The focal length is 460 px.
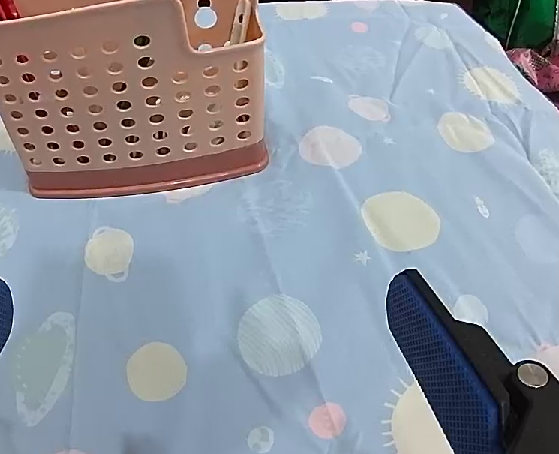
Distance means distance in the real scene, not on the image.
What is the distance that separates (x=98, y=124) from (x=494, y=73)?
37.2 cm

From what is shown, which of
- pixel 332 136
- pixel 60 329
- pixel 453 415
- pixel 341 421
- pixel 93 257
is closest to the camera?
pixel 453 415

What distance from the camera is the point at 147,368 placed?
0.243 m

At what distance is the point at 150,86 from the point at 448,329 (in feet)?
0.756

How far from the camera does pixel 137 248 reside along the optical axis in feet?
0.953

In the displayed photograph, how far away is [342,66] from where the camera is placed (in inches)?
16.48

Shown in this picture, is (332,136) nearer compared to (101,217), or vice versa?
(101,217)

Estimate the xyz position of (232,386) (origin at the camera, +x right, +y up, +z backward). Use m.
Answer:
(-0.022, -0.086, -0.239)

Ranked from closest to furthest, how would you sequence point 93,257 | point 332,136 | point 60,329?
point 60,329, point 93,257, point 332,136

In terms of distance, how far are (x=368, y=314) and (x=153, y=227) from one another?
5.86 inches

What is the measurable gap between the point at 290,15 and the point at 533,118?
286mm

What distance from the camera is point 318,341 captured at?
255 millimetres

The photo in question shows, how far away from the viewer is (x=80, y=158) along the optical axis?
0.298 meters

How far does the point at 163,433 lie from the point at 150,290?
0.090 m

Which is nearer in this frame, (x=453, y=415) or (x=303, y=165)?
(x=453, y=415)

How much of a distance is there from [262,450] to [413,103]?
0.986 feet

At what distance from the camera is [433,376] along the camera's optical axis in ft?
0.313

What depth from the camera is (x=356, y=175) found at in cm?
32.9

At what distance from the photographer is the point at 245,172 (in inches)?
13.06

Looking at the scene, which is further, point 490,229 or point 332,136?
point 332,136

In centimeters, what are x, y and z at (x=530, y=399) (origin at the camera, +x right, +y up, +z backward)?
(4.6, -3.2, -7.1)

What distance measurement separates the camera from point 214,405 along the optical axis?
0.761 ft

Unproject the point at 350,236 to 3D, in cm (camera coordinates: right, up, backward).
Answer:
(4.6, -0.7, -29.6)
